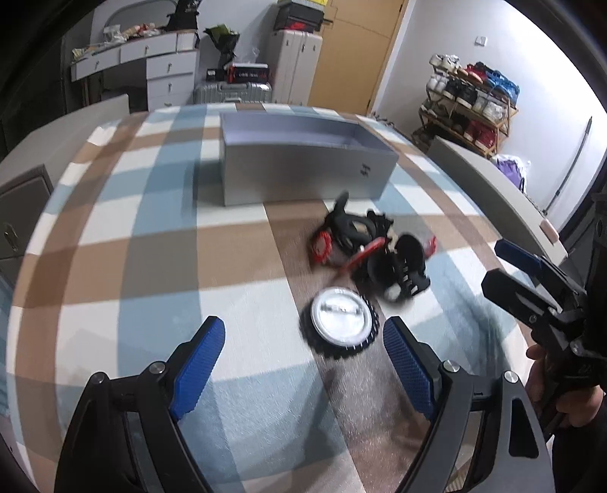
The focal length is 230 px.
1. Please tell me the depth of the grey open box @ x=304, y=167 as seen from the camera. Answer in mm. Tell me briefly.
198mm or so.
2. Need to know if pixel x=481, y=241 is further from the camera than pixel x=377, y=85.
no
3. Need depth of pixel x=208, y=149 from the camera. Answer in mm. Tell me briefly.
271mm, roughly.
4. Which one is deeper in the image, pixel x=496, y=293 or the shoe rack @ x=470, y=106? Tell me briefly.
I'd go with the shoe rack @ x=470, y=106.
5. i need the depth for pixel x=367, y=418
Answer in mm. Tell me briefly.
115mm from the camera.
6. In this picture, how far from the camera is pixel x=252, y=338? Answer in mm. Tell me briefly.
136mm, roughly.
7. Let me know the depth of pixel x=463, y=361. Answer in mm. Tell me briefly.
The camera is 150mm from pixel x=463, y=361.
